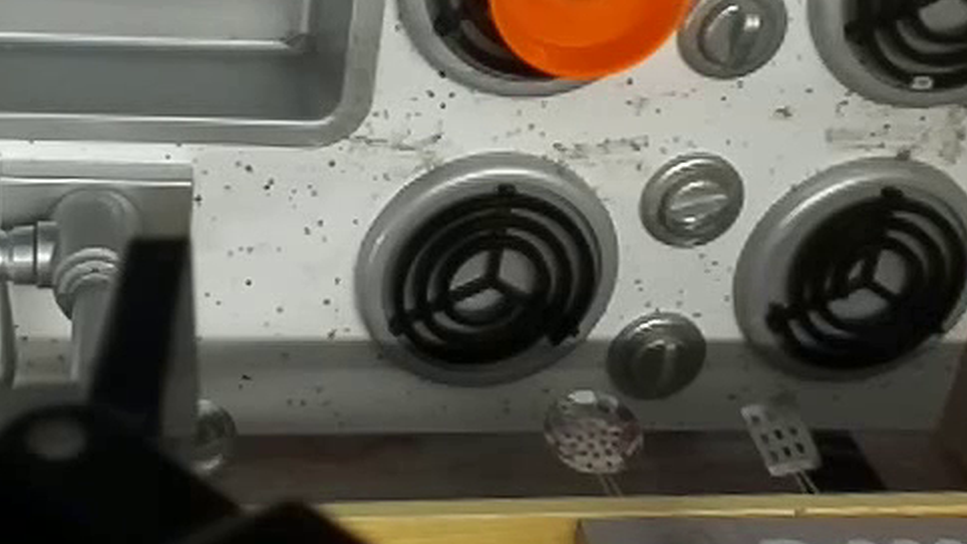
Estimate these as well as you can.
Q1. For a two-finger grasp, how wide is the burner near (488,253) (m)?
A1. 0.129 m

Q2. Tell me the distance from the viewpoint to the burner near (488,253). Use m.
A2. 0.728 m

